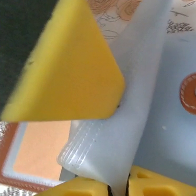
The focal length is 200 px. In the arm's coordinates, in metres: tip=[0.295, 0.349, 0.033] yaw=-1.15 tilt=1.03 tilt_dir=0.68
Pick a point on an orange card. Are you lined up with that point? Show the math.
Orange card: pixel (41, 150)
Where the gripper would land if it went straight down: (118, 175)
Error right in the picture ~ -0.054 m
Error up in the picture ~ 0.021 m
Picture right, in the arm's axes = (cos(yaw), sin(yaw)) = (cos(-1.15), sin(-1.15)) = (0.408, -0.913)
Picture up, in the arm's axes = (-sin(yaw), cos(yaw)) = (0.913, 0.408)
Move = error right * picture right + error up * picture up = -0.054 * (0.408, -0.913) + 0.021 * (0.913, 0.408) = (-0.003, 0.058) m
Goal = tip + move = (0.295, 0.349) + (-0.003, 0.058) = (0.292, 0.407) m
Length of the move = sqrt((-0.003)**2 + 0.058**2) = 0.058 m
Lined up (within 0.02 m)? 0.058 >= 0.02, so no
